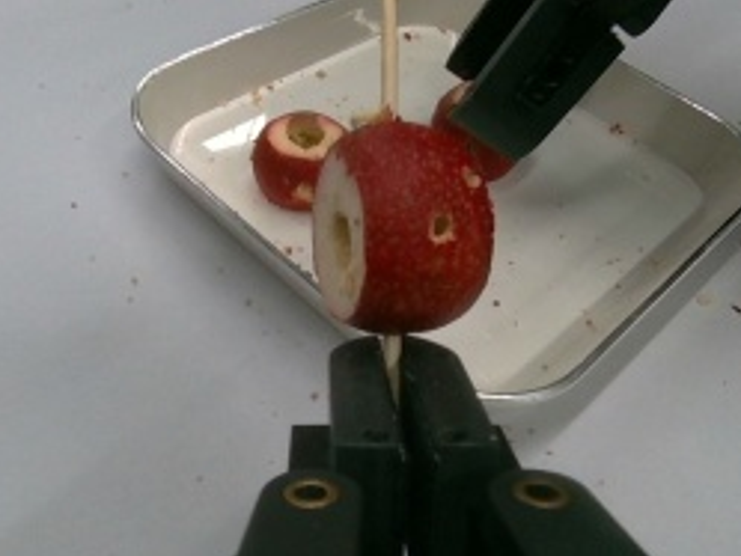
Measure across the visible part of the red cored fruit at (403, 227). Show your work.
Physical size ≈ 2.5 cm
Edges: (403, 123), (403, 331)
Size in pixels = 331 - 123 = 208 px
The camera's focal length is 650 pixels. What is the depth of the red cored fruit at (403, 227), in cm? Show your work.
Distance = focal length · physical size / size in pixels = 650 · 2.5 / 208 = 7.8 cm
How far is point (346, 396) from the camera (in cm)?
8.4
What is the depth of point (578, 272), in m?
0.183
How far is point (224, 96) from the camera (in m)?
0.212
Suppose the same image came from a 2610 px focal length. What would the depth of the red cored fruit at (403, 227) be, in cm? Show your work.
Distance = focal length · physical size / size in pixels = 2610 · 2.5 / 208 = 31.4 cm
